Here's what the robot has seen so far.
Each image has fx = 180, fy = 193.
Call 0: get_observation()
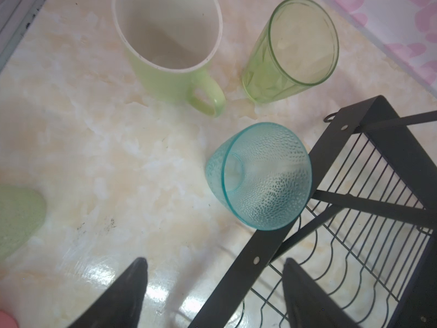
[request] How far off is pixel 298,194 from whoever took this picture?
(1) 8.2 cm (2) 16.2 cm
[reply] (2) 16.2 cm
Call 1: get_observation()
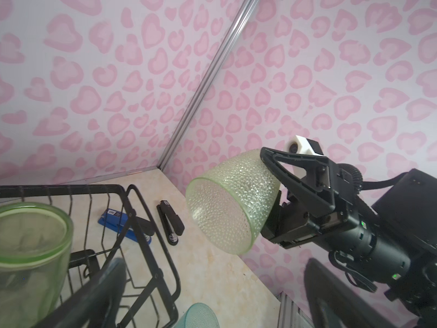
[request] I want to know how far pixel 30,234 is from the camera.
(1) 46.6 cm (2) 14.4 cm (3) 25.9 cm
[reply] (2) 14.4 cm
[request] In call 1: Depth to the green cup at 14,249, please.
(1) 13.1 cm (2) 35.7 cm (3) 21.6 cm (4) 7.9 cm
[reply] (1) 13.1 cm
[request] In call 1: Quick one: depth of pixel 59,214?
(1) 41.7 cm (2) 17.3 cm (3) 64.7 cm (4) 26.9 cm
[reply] (2) 17.3 cm
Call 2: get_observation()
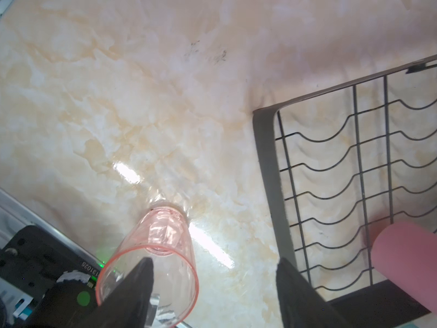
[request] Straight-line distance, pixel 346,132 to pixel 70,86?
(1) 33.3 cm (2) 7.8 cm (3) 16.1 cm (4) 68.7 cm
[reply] (1) 33.3 cm
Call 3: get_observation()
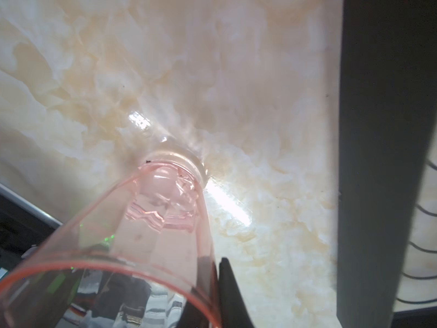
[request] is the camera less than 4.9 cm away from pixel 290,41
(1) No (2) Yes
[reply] (1) No
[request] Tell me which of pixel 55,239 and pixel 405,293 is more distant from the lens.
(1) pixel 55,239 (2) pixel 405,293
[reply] (2) pixel 405,293
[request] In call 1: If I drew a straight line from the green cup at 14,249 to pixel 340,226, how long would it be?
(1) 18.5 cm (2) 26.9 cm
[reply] (2) 26.9 cm
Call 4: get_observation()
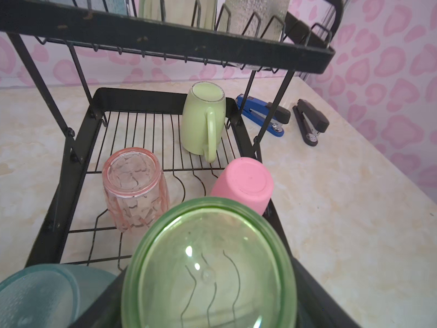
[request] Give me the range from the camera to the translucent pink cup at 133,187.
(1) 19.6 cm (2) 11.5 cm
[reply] (1) 19.6 cm
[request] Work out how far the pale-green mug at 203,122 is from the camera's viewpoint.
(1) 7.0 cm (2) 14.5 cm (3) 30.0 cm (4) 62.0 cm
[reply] (3) 30.0 cm
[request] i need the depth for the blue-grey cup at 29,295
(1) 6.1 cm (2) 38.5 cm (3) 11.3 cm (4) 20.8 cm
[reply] (3) 11.3 cm
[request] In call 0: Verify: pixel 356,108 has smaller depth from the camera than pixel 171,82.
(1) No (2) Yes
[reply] (1) No
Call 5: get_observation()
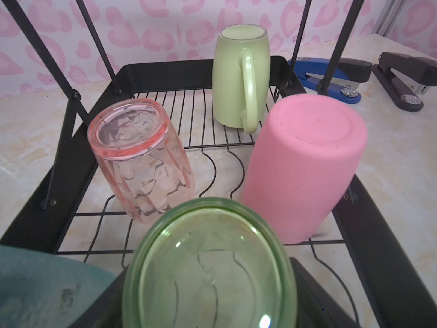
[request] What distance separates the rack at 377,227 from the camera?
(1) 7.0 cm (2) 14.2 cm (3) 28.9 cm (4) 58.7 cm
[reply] (2) 14.2 cm
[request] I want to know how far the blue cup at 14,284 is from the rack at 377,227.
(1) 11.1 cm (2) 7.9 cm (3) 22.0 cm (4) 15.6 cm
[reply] (3) 22.0 cm
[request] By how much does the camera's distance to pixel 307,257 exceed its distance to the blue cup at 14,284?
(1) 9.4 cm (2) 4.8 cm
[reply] (1) 9.4 cm
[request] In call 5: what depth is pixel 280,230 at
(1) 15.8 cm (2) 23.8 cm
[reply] (1) 15.8 cm
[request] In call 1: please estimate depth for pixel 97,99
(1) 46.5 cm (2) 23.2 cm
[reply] (1) 46.5 cm
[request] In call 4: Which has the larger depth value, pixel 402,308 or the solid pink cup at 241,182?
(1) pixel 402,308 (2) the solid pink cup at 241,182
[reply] (1) pixel 402,308
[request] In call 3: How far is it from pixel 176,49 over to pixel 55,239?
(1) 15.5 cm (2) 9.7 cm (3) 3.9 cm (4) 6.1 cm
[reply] (1) 15.5 cm
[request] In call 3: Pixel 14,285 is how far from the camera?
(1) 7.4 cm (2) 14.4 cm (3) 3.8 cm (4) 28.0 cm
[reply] (2) 14.4 cm
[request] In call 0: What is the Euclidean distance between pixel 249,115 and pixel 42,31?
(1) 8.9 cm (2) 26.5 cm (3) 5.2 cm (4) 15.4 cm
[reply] (2) 26.5 cm
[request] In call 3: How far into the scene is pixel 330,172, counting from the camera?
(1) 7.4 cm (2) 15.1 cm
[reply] (2) 15.1 cm
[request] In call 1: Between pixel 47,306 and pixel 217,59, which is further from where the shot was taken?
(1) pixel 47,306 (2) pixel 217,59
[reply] (2) pixel 217,59
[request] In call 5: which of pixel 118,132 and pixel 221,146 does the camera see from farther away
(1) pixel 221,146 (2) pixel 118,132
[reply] (1) pixel 221,146
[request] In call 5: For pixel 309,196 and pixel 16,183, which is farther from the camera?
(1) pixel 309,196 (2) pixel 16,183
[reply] (2) pixel 16,183
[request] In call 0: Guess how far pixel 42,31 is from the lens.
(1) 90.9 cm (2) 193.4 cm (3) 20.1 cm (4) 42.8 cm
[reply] (3) 20.1 cm
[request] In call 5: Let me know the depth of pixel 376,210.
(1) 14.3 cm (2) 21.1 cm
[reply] (1) 14.3 cm
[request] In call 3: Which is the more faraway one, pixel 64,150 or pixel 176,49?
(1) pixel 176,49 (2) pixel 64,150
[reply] (2) pixel 64,150
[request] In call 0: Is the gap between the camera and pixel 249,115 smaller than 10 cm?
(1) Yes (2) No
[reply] (2) No
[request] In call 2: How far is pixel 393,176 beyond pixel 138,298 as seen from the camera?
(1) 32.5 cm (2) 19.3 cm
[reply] (2) 19.3 cm
